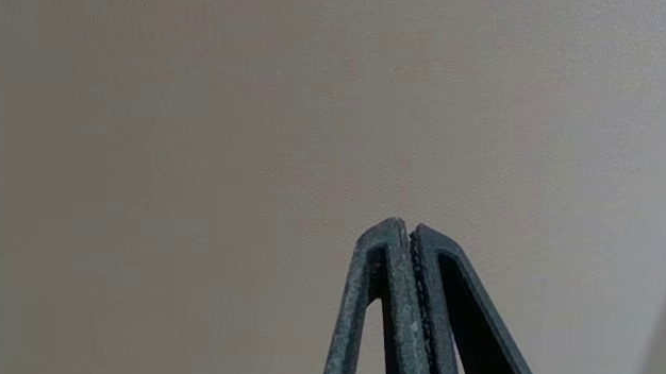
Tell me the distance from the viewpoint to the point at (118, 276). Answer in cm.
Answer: 47.5 cm
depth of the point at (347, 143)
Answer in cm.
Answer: 41.9 cm
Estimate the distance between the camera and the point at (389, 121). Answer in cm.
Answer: 41.1 cm
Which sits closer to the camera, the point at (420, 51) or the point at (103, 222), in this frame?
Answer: The point at (420, 51)
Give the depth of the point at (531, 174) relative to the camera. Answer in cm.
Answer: 43.3 cm
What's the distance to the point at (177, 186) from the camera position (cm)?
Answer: 43.4 cm
